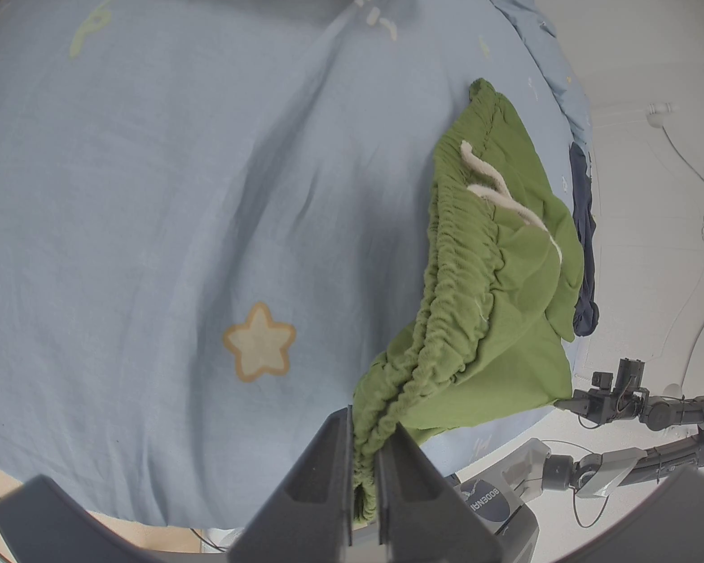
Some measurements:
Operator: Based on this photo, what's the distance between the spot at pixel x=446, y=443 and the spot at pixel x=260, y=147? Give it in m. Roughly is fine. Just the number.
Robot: 0.28
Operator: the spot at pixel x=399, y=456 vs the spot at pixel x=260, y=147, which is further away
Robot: spot at pixel x=260, y=147
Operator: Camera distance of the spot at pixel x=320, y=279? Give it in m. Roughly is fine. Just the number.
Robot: 0.12
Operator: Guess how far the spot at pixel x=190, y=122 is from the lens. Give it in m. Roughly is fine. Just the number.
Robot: 0.08
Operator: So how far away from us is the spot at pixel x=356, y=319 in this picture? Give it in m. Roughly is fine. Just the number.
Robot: 0.13
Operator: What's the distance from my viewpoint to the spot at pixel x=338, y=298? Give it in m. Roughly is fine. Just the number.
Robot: 0.13
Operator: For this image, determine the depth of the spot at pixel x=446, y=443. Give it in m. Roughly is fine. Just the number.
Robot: 0.19
